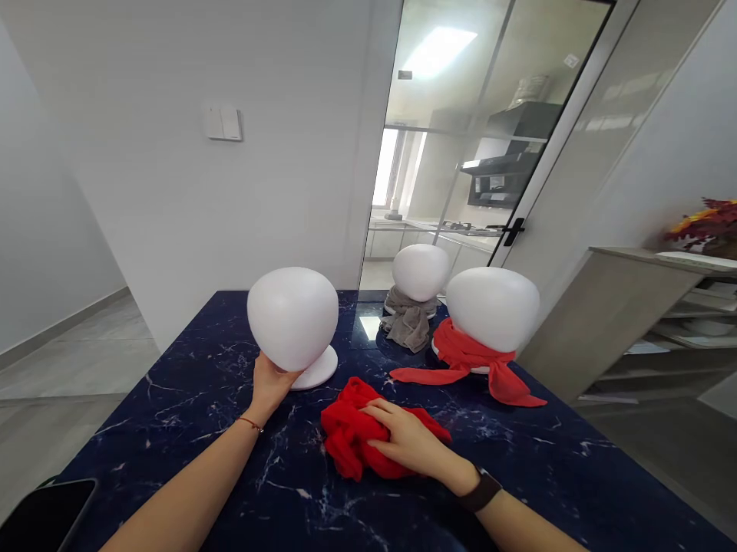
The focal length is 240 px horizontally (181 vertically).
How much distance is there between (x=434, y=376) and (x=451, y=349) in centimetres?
9.3

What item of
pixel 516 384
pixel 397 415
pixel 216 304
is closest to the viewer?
pixel 397 415

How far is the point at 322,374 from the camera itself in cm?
46.1

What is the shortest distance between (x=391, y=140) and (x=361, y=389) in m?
3.71

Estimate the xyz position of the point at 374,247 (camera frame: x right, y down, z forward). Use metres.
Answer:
(0.058, -0.530, 3.338)

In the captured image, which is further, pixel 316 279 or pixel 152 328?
pixel 152 328

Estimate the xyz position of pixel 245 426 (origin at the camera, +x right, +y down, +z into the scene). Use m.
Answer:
(-0.177, 0.288, 0.318)

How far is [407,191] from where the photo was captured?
3190 millimetres

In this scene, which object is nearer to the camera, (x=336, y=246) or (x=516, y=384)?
(x=516, y=384)

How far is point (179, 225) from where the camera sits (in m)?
1.11

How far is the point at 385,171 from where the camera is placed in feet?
11.12

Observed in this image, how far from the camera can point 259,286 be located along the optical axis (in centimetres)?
37.2

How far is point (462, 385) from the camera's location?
20.34 inches

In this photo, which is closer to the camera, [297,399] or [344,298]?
[297,399]

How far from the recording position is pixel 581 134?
3.188 ft

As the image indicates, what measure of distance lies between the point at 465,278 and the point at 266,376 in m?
0.46

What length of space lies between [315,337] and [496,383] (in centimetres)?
37.2

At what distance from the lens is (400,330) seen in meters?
0.65

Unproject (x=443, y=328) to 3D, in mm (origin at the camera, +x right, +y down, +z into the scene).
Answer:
(173, 168, 603)

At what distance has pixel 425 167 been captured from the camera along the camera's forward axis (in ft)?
9.62

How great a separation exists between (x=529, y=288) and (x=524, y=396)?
0.871ft

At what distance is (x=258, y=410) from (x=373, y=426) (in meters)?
0.18

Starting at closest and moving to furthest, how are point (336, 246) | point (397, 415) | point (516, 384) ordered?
point (397, 415), point (516, 384), point (336, 246)
